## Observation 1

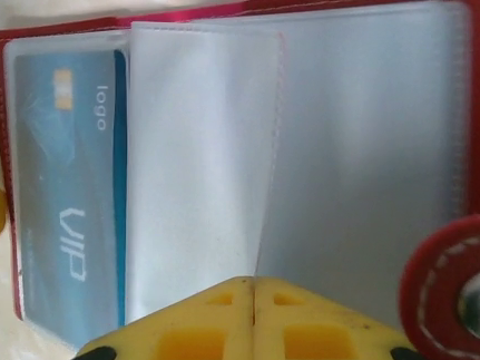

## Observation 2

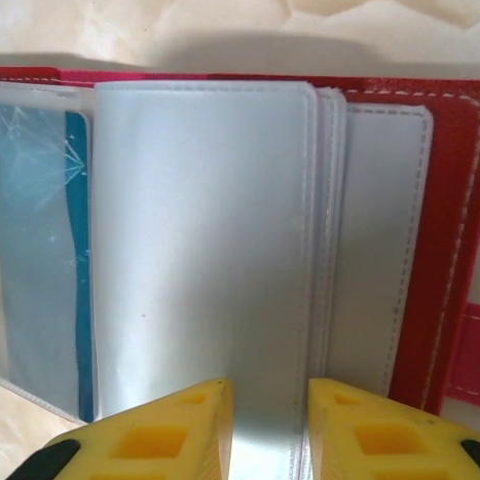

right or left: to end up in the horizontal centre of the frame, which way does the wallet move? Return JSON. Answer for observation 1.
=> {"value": "left"}
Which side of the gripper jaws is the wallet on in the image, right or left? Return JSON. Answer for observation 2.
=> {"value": "left"}
